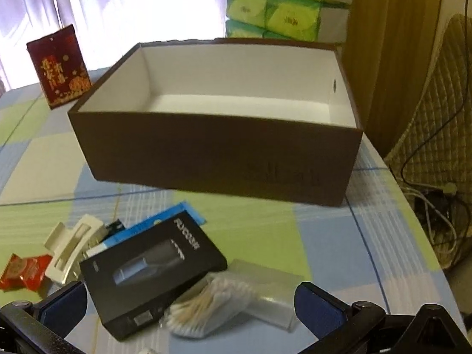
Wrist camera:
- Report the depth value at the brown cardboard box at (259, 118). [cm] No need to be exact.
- 29 cm.
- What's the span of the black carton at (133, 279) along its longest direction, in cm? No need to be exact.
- 12 cm.
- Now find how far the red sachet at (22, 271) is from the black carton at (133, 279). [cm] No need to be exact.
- 14 cm.
